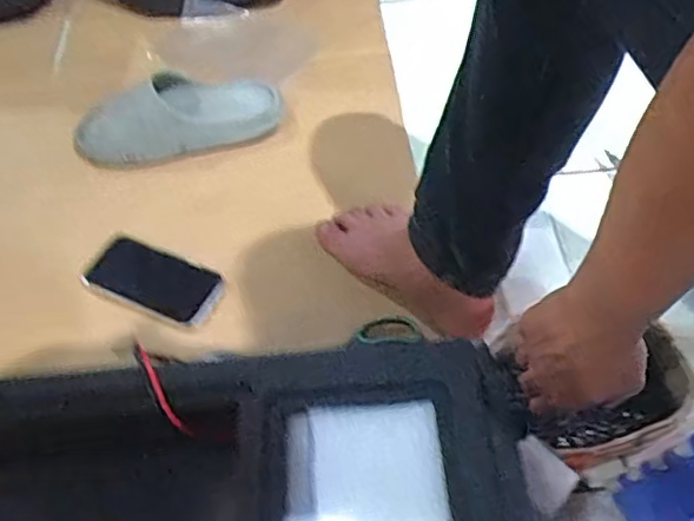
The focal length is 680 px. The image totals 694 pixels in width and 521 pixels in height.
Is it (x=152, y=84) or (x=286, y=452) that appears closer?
(x=286, y=452)

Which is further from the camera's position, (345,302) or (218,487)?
(345,302)

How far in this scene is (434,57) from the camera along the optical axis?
1.209m

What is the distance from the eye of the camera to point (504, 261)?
68.2cm

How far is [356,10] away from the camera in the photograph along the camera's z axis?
1.119 meters

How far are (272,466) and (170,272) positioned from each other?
1.455 feet

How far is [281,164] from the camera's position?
3.127 feet

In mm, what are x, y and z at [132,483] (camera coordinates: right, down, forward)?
(-135, 141, 427)

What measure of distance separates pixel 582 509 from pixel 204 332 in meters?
0.434

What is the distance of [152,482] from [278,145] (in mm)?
598

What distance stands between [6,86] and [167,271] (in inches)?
18.79

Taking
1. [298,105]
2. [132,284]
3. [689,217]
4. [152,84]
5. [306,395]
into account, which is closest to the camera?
[689,217]

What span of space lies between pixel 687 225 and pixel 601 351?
0.533ft

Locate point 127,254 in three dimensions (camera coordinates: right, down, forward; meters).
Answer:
(-0.260, -0.008, 0.805)

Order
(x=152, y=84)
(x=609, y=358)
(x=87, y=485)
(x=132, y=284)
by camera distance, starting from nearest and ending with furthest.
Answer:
(x=87, y=485) → (x=609, y=358) → (x=132, y=284) → (x=152, y=84)

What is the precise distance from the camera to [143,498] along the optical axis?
0.426 m

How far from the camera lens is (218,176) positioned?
92.0 centimetres

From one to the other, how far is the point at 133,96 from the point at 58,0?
0.337 m

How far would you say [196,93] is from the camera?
0.903 m

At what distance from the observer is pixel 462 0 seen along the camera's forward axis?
45.26 inches

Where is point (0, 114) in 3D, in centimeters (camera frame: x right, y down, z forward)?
(-51.2, -21.5, 100.2)

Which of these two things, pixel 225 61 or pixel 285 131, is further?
pixel 225 61

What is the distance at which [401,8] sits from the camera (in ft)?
3.621
